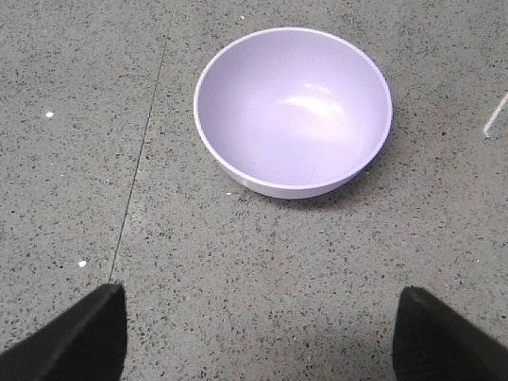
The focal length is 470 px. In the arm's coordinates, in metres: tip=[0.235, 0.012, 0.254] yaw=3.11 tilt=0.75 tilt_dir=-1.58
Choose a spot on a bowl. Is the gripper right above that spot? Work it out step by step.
Bowl: pixel (295, 110)
Going straight down, the gripper lands at: (264, 362)
Gap right in the image ≈ 0.021 m
Gap up in the image ≈ 0.185 m
Image right, in the arm's axes = (cos(yaw), sin(yaw)) = (cos(3.11), sin(3.11)) = (-1.000, 0.032)
Image up, in the arm's axes = (-sin(yaw), cos(yaw)) = (-0.032, -1.000)
Move = gap right · image right + gap up · image up = 0.021 · (-1.000, 0.032) + 0.185 · (-0.032, -1.000) = (-0.027, -0.184) m
Target = tip + move = (0.235, 0.012) + (-0.027, -0.184) = (0.208, -0.172) m
Distance to move = √((-0.027)² + (-0.184)²) = 0.186 m
Lined up (within 0.02 m)? 0.186 ≥ 0.02, so no
